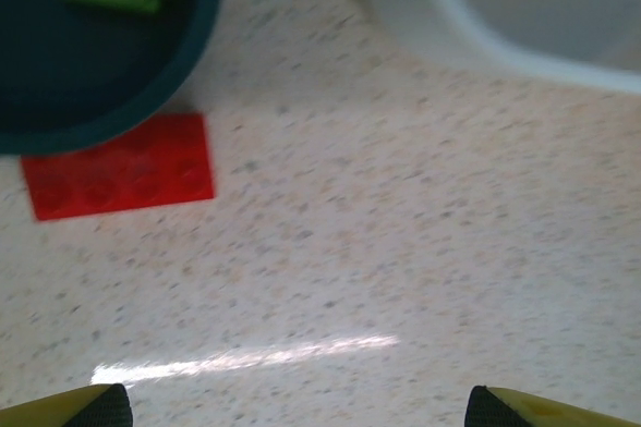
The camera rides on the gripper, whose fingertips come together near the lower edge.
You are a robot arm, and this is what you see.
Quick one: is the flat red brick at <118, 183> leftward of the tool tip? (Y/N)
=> Y
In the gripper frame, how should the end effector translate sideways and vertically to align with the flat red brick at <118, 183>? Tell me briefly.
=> Move 0.064 m to the left and 0.027 m up.
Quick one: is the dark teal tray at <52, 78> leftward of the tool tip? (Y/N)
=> Y
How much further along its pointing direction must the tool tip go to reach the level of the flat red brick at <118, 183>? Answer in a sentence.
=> The gripper's remaining advance to be level with the flat red brick at <118, 183> is 0.075 m.
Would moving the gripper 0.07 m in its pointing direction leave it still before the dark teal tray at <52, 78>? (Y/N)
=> Y
